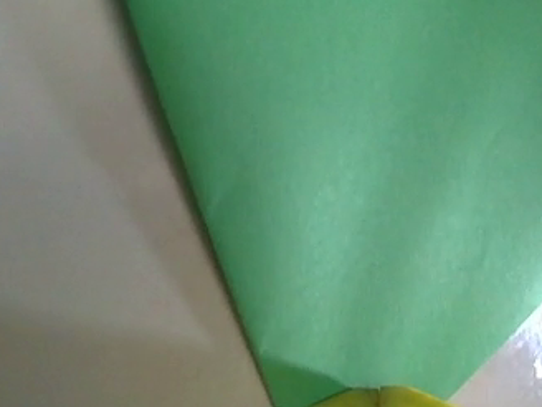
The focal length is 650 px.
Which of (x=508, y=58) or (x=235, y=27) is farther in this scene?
(x=508, y=58)

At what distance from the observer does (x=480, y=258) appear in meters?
0.100

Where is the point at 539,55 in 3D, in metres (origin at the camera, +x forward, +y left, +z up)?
(0.092, -0.040, 0.022)

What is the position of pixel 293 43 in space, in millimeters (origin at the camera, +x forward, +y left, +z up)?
(66, -2, 16)

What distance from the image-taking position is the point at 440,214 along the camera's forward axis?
0.294 ft

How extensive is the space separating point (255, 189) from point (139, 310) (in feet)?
0.054

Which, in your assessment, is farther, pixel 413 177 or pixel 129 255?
pixel 413 177

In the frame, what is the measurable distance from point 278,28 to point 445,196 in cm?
3.8

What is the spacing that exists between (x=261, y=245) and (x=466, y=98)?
0.036 m

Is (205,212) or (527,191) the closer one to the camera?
(205,212)

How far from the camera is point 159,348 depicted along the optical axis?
2.71 inches

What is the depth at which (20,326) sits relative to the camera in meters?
0.059

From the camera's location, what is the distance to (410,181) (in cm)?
8.4

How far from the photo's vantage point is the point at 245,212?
6.9 centimetres

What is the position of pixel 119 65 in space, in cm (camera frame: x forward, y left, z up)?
(5.7, 1.3, 1.2)

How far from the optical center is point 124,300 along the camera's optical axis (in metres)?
0.065

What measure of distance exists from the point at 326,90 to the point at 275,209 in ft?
0.046

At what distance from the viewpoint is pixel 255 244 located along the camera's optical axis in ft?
0.234

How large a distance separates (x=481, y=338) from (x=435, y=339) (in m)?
0.014

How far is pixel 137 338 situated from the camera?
0.067 metres

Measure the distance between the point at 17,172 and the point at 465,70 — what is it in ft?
0.182
